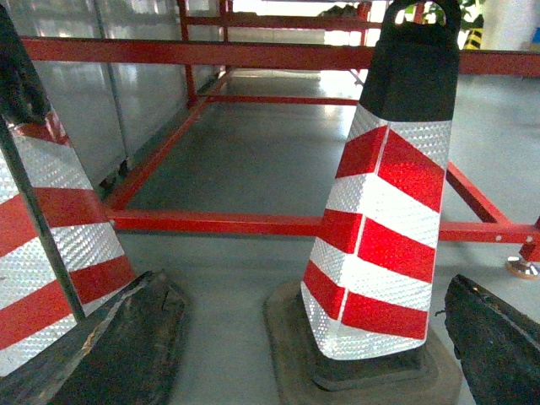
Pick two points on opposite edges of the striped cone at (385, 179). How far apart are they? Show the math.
Actual size ≈ 15.8 cm
Edges: (337, 173), (442, 186)
Apparent size = √((442 - 337)² + (186 - 173)²) = 106 px
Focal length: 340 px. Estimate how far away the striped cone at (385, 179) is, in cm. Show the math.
Depth = focal length × actual size / apparent size = 340 × 15.8 / 106 = 50.7 cm
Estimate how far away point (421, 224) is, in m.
0.509
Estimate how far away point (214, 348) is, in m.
0.719
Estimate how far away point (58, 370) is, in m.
0.063
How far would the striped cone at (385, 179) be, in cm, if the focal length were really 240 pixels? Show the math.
Depth = focal length × actual size / apparent size = 240 × 15.8 / 106 = 35.8 cm
